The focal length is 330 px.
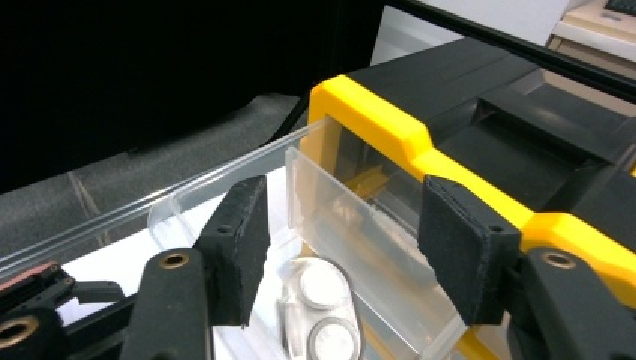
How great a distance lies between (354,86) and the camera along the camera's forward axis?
0.577ft

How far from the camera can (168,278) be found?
0.061 meters

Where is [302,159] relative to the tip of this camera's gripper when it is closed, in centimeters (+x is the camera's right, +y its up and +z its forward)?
(-1.7, 1.7, 5.8)

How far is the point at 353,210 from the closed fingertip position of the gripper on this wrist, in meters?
0.045

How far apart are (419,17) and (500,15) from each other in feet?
1.019

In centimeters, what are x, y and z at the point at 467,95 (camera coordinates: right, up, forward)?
(8.3, 4.7, 18.0)

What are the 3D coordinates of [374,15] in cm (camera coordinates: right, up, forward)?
(20.3, 58.6, 116.0)

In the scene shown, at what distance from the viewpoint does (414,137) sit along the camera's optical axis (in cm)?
14.9

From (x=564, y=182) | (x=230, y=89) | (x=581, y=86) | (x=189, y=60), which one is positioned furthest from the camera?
(x=230, y=89)

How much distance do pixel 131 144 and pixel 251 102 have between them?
27.42 inches

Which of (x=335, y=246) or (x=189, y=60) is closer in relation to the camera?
(x=335, y=246)

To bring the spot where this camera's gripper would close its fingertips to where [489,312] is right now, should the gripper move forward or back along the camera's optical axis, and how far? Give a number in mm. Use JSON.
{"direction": "back", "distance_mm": 39}

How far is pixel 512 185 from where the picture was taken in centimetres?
14.0

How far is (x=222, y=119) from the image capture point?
168.8 centimetres

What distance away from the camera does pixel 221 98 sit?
58.95 inches

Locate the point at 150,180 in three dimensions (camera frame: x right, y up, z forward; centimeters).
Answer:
(-69.3, -0.5, 135.1)

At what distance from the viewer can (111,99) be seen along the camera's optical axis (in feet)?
3.775

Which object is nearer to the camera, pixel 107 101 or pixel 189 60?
pixel 107 101

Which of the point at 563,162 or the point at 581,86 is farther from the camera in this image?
the point at 581,86

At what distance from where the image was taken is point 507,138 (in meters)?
0.166

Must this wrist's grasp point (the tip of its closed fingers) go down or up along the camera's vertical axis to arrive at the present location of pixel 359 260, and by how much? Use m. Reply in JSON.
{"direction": "down", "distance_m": 0.037}

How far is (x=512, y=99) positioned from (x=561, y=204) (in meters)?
0.079

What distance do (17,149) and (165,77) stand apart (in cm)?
52.6

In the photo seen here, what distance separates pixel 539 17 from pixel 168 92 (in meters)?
1.335

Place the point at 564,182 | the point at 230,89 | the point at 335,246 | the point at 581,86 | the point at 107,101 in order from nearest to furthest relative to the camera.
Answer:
the point at 564,182 → the point at 335,246 → the point at 581,86 → the point at 107,101 → the point at 230,89

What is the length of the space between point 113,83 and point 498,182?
1296 millimetres

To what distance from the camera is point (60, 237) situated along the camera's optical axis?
3.601 ft
